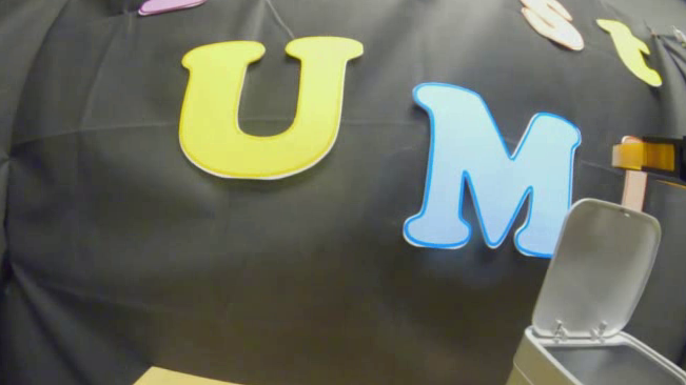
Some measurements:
Query: Is point (250,96) nearer than 100 centimetres to the camera or not?
Result: Yes.
Query: From where this photo was taken, how far away is point (454,379), in centimeters? Roughly is fine. Use a full sentence.
Result: Seen from the camera, point (454,379) lies at a depth of 55 centimetres.
Query: Give me the depth of point (328,48). Answer in centimeters. Roughly is fine. Use a full sentence.
Result: The distance from the camera to point (328,48) comes out to 60 centimetres.
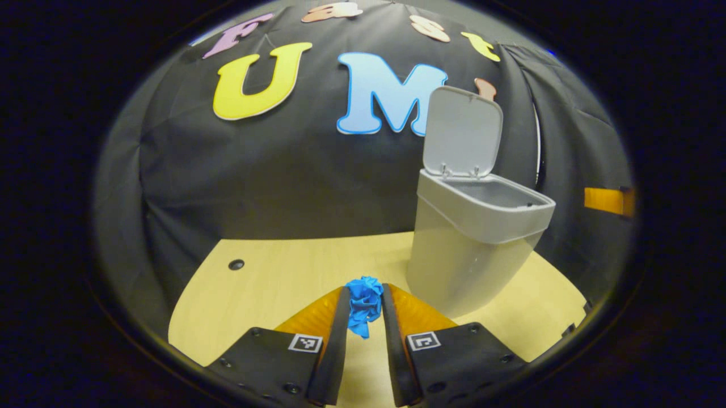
Query: Is point (403,112) nearer than 71 centimetres to the camera or not?
Result: Yes.
Query: From where this photo was taken, how far away is point (451,127), in centimeters? Roughly is fine. Use a full sentence.
Result: Seen from the camera, point (451,127) lies at a depth of 29 centimetres.
Query: Give me the depth of point (412,93). Answer in centimeters. Roughly is fine. Use a full sentence.
Result: The distance from the camera to point (412,93) comes out to 43 centimetres.
